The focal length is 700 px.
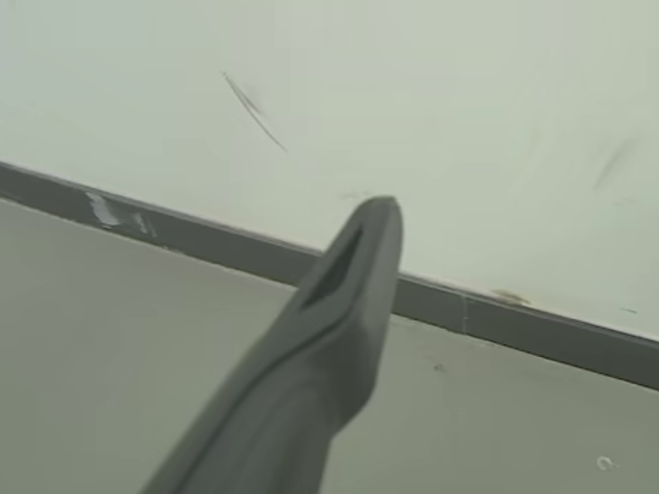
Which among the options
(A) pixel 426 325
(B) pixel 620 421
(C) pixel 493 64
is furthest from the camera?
(A) pixel 426 325

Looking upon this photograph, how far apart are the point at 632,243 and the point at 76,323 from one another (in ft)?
1.455

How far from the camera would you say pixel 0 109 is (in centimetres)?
68.1

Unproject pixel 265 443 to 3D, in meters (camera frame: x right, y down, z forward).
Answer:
(-0.006, 0.020, 0.075)

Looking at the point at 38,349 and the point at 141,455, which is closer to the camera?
the point at 141,455

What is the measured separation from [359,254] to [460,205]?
1.190 feet

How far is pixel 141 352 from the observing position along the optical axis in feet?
1.924

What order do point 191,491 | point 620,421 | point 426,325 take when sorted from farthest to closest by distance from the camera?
point 426,325
point 620,421
point 191,491

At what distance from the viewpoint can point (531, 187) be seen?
1.329 ft

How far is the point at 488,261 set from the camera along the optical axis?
471 millimetres

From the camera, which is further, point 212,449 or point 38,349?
point 38,349

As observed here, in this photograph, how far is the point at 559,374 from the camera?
48.9 centimetres

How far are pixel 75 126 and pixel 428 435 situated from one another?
384 millimetres

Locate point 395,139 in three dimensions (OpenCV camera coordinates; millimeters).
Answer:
(41, -68, 442)

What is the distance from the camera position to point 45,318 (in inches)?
24.93

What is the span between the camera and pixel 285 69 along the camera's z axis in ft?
1.497

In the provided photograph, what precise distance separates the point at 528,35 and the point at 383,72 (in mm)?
100

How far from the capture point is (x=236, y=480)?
0.236ft

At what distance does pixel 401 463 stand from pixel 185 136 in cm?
28.7

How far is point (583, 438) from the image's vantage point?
0.451m

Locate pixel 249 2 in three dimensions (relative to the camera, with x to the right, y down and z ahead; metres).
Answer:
(-0.048, -0.148, 0.435)

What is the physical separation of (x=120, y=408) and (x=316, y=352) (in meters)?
0.498
